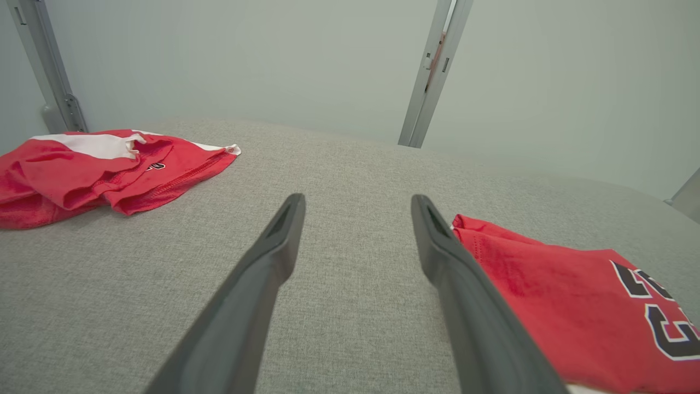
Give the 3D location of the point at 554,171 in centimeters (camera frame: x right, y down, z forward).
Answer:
(66.5, -5.3, 85.0)

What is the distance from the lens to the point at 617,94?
0.714 metres

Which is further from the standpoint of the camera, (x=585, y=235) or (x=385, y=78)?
(x=385, y=78)

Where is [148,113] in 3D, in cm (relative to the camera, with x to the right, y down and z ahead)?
(-60.2, -22.1, 78.0)

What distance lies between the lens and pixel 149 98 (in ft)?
2.483

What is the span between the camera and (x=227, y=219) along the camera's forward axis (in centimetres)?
25.7

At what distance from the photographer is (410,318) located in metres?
0.208

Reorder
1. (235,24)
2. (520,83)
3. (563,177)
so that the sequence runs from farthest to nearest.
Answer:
(520,83), (235,24), (563,177)

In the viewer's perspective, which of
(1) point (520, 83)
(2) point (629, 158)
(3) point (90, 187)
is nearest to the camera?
(3) point (90, 187)

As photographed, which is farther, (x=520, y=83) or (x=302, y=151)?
(x=520, y=83)

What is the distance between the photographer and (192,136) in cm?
39.0

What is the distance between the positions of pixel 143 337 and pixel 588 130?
108.2 centimetres

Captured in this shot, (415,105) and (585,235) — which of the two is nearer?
(585,235)

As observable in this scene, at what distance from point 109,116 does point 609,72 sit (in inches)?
56.80

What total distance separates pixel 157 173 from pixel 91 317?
6.10 inches

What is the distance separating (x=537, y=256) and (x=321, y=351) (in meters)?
0.191

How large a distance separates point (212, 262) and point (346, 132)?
629mm

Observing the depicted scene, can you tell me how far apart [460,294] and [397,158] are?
14.78 inches

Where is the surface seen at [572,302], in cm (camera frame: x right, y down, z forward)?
(18.2, 9.4, 21.0)

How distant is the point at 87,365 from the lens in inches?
5.95

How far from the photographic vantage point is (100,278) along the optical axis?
0.192 meters

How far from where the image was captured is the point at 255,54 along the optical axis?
0.688m

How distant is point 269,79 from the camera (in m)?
0.722
